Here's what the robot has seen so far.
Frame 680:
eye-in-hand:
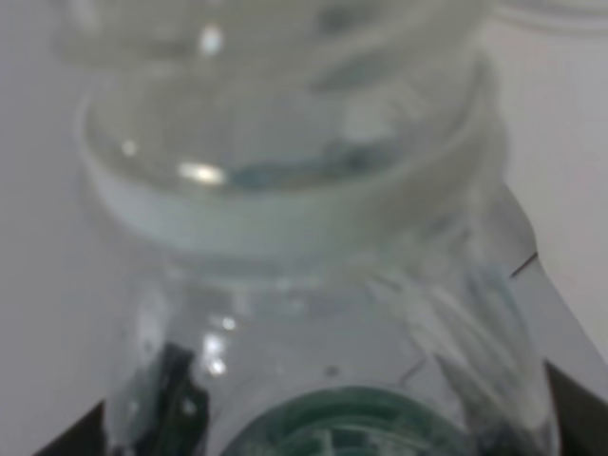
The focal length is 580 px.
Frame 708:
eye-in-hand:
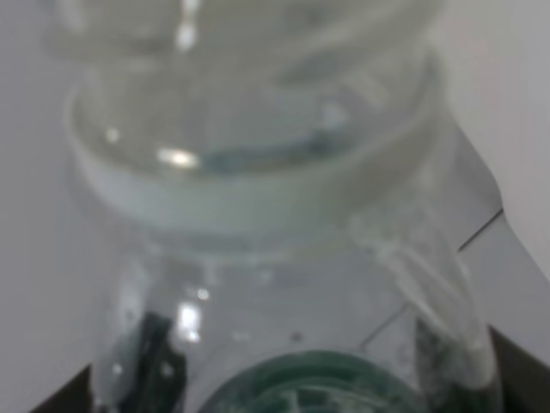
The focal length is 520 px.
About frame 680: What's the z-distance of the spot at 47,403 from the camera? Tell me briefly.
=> It's roughly 27.7 centimeters from the lens.
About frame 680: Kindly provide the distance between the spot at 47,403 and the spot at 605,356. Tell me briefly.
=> 33.8 centimeters or so.
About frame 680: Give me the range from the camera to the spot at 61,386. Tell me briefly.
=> 27.6 centimeters, roughly.
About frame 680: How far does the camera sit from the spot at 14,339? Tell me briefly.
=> Roughly 27.6 centimeters.
